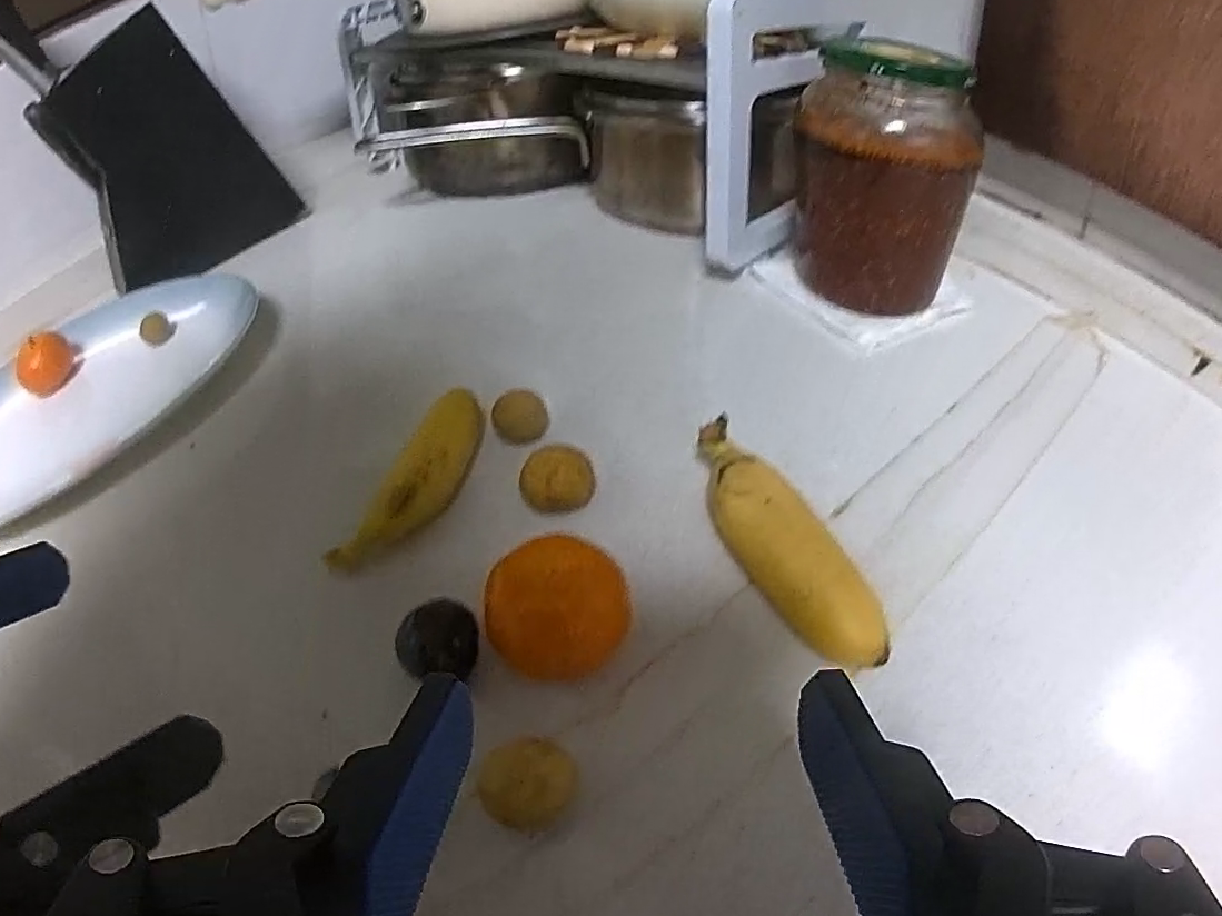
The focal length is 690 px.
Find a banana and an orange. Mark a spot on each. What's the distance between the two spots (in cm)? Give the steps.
Banana: pixel (768, 528), depth: about 22.5 cm
Orange: pixel (553, 599), depth: about 19.9 cm
Difference in the image plane: about 7.1 cm
Depth difference = 22.5 - 19.9 = 2.6 cm
Straight-line distance = sqrt(difference in the image plane^2 + depth difference^2) = sqrt(7.1^2 + 2.6^2) = 7.6 cm
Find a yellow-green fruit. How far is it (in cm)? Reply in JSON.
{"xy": [527, 779], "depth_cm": 17.4}
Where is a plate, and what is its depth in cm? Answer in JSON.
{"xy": [132, 394], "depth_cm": 33.8}
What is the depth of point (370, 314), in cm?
37.9
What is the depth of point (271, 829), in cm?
7.0
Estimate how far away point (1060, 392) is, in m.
0.31
